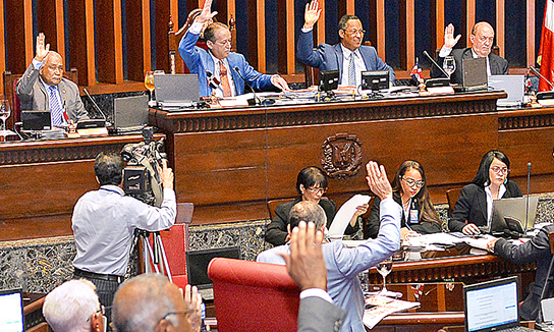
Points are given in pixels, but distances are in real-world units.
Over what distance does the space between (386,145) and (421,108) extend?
13.6 inches

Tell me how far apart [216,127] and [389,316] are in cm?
246

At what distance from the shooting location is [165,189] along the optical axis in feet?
16.0

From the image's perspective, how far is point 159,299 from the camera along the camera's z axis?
7.86 ft

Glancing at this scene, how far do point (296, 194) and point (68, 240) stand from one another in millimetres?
1514

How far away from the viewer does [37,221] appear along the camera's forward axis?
6234mm

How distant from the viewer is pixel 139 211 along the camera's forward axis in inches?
190

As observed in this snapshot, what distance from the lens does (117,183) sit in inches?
193

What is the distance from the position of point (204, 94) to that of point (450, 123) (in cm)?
167

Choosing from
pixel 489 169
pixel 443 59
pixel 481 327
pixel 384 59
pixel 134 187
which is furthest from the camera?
pixel 384 59

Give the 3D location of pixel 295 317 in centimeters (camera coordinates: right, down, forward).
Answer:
(7, 55, 386)

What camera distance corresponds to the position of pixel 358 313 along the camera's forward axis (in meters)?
4.09

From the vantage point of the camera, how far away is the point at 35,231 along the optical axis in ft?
20.4

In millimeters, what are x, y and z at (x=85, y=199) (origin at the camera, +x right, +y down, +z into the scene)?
(-890, 154, 4919)

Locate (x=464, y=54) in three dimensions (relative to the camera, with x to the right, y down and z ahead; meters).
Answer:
(1.50, -0.89, 8.53)

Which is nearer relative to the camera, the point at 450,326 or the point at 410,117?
the point at 450,326

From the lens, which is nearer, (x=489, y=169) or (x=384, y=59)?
(x=489, y=169)

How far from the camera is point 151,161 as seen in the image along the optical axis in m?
5.19

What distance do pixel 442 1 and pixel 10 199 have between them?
5.07m

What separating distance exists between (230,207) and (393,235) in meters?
2.80

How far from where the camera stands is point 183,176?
6.53 metres

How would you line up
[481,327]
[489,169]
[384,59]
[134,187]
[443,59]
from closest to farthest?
[481,327] < [134,187] < [489,169] < [443,59] < [384,59]

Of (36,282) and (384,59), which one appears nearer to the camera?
(36,282)
